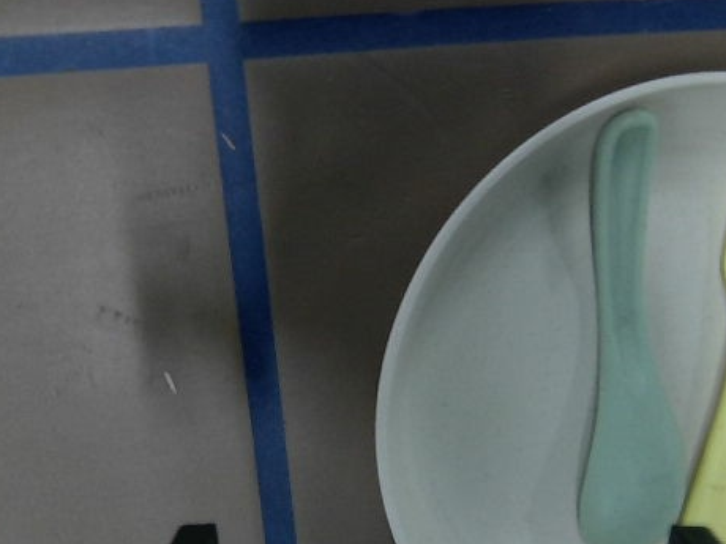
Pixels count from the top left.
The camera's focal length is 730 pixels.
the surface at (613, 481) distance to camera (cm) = 24.2
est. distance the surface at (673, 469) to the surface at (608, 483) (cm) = 2.3
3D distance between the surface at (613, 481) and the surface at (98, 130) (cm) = 19.6
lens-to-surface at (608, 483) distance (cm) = 24.2
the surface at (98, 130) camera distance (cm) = 20.6
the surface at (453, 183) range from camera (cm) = 22.4
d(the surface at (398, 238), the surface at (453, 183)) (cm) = 2.4
